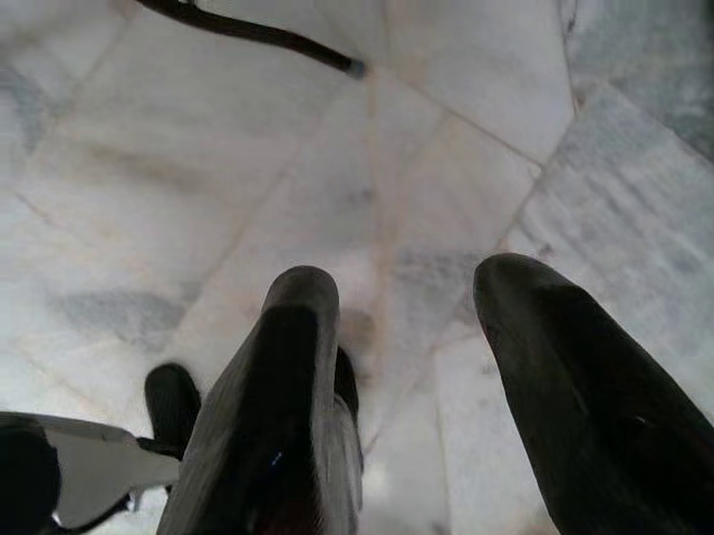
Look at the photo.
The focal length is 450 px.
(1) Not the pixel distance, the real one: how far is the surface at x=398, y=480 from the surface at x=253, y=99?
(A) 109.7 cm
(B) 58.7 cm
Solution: B
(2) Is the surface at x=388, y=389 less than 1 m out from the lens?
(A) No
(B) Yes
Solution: B
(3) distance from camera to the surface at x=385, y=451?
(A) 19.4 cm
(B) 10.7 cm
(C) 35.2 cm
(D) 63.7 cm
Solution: D
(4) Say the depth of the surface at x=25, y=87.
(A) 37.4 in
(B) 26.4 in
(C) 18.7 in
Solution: B
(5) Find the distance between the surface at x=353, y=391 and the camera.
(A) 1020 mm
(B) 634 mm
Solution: B
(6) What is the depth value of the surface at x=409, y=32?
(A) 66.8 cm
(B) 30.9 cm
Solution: A
